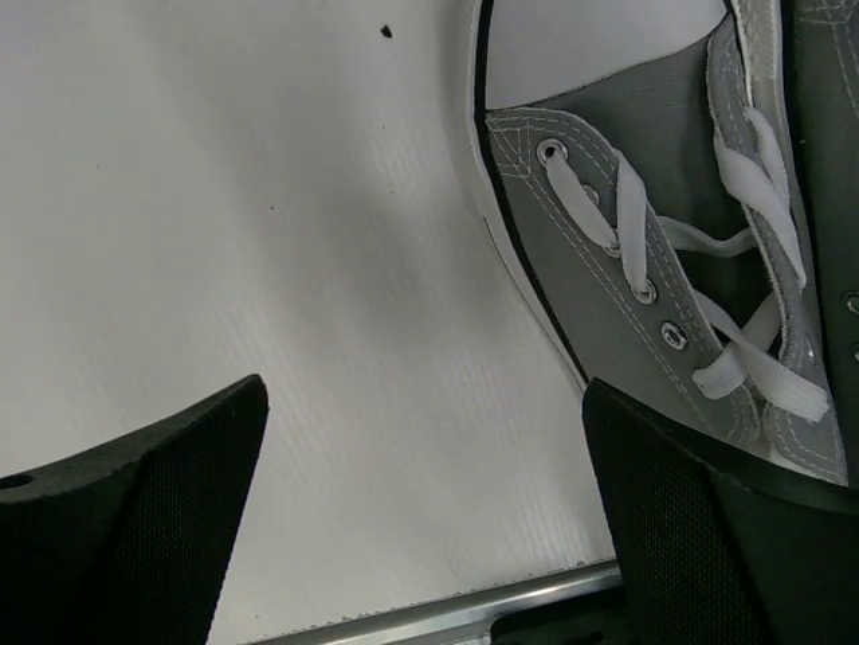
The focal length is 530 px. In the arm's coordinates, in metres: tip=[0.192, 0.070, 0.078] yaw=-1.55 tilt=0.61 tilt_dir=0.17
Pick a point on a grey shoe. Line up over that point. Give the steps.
Grey shoe: at (671, 269)
Spot straight below the gripper: (441, 321)
Error right in the image ≈ 0.069 m
Error up in the image ≈ 0.034 m
Image right, in the arm's axes = (cos(yaw), sin(yaw)) = (cos(-1.55), sin(-1.55)) = (0.021, -1.000)
Image up, in the arm's axes = (-sin(yaw), cos(yaw)) = (1.000, 0.021)
Move = error right * image right + error up * image up = 0.069 * (0.021, -1.000) + 0.034 * (1.000, 0.021) = (0.035, -0.068) m
New position = tip + move = (0.192, 0.070) + (0.035, -0.068) = (0.227, 0.002) m
Length of the move = sqrt(0.035^2 + (-0.068)^2) = 0.076 m
Lined up before the move (within 0.02 m)? 0.076 >= 0.02, so no
